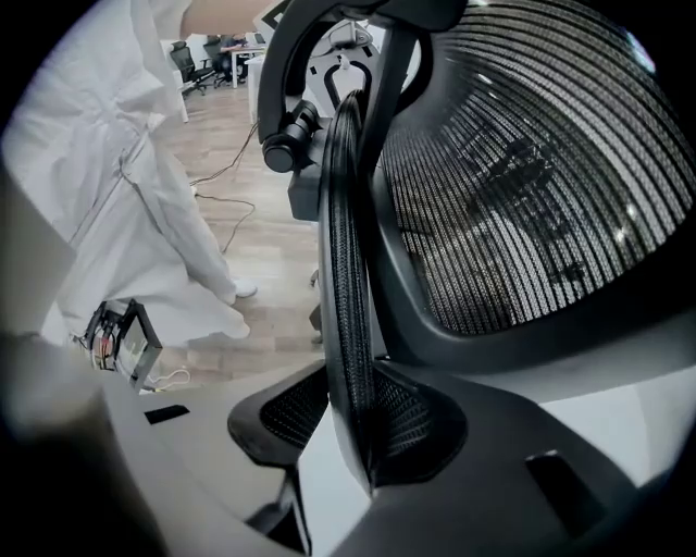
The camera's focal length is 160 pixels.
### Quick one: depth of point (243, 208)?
The camera is 41.4 inches from point (243, 208).

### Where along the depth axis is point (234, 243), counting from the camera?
Around 38.3 inches.

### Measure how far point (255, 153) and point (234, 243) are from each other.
It's about 38.3 inches.

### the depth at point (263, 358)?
Somewhere near 33.3 inches.

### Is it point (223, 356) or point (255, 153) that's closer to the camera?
Point (223, 356) is closer.

